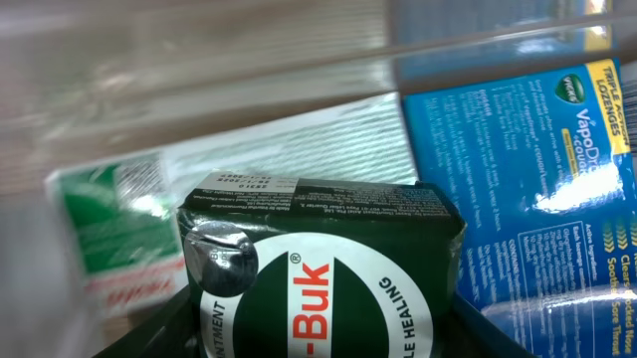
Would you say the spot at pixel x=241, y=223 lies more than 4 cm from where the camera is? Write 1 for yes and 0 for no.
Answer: 1
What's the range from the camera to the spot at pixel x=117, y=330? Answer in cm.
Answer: Approximately 12.6 cm.
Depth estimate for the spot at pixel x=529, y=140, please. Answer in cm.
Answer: The spot at pixel x=529, y=140 sits about 10.9 cm away.
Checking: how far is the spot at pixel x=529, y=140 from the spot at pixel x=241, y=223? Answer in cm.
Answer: My estimate is 10.0 cm.
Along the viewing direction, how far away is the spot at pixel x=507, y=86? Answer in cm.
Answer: About 11.1 cm.
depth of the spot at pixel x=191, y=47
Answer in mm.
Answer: Roughly 133 mm from the viewpoint.
